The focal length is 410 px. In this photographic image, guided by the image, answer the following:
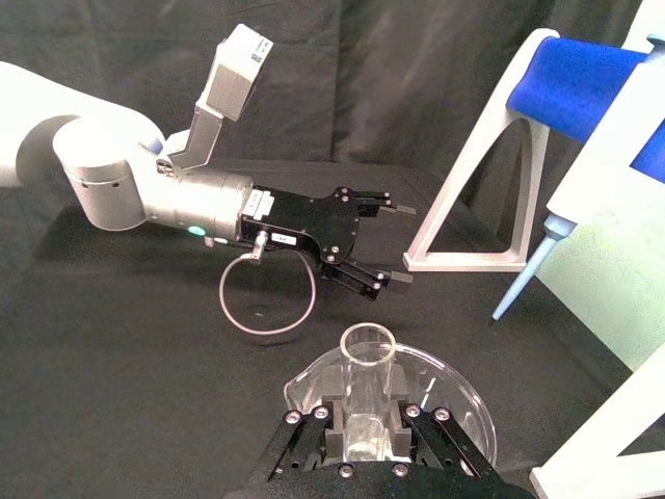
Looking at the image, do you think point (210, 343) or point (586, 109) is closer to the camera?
point (586, 109)

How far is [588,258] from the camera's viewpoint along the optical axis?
78.9 centimetres

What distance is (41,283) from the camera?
40.8 centimetres

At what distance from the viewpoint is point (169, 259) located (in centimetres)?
46.6

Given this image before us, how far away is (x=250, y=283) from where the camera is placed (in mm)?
445

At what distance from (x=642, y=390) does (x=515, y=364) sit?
0.167m

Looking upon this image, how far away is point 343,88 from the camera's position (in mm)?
720

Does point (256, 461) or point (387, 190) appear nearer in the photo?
point (256, 461)

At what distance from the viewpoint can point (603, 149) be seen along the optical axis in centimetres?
26.3

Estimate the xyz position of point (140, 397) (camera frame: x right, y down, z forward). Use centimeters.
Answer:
(-14.8, 11.4, 31.4)

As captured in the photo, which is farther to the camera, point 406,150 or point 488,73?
point 406,150

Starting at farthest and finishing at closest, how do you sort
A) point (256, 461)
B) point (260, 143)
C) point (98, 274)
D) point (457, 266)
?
point (260, 143)
point (457, 266)
point (98, 274)
point (256, 461)

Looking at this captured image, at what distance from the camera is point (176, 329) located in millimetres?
378

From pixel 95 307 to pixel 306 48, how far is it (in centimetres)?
51.1

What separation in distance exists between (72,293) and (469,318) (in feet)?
1.350

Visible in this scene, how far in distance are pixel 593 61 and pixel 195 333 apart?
0.406 m

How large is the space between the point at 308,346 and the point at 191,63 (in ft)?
1.724

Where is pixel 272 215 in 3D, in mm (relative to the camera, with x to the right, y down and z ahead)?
(-49, -29, 342)

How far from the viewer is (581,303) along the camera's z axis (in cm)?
81.6

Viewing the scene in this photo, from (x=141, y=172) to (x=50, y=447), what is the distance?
0.206 metres

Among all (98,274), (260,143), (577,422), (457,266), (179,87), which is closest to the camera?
(577,422)

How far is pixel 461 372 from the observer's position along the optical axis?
0.383 metres

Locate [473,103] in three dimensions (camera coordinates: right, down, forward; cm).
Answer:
(25.8, -26.9, 74.4)
